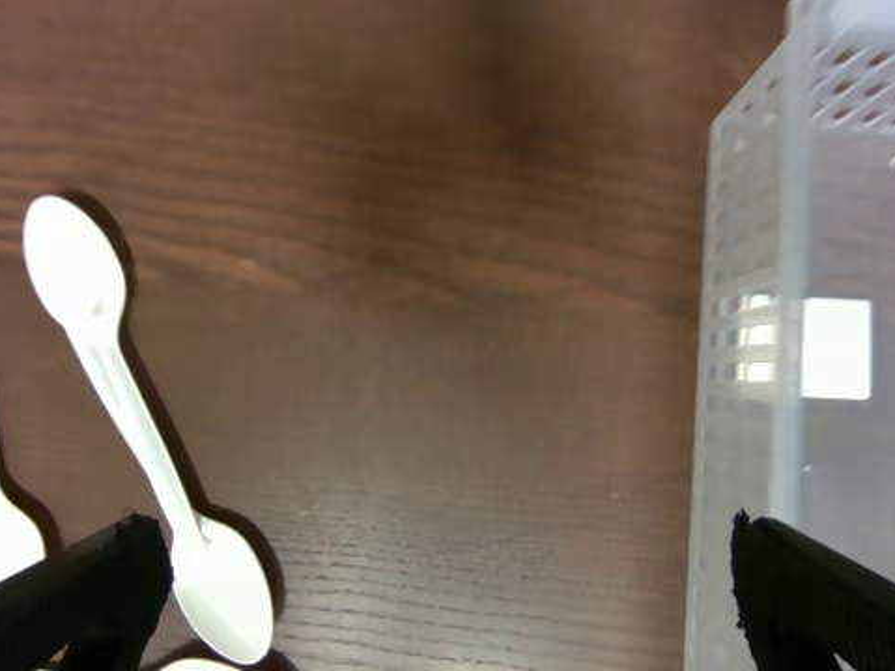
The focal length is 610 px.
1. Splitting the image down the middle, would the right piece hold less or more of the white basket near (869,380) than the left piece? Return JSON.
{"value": "more"}
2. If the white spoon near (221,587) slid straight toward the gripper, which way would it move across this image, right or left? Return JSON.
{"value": "right"}
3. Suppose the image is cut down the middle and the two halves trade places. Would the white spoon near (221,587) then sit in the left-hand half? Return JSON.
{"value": "no"}
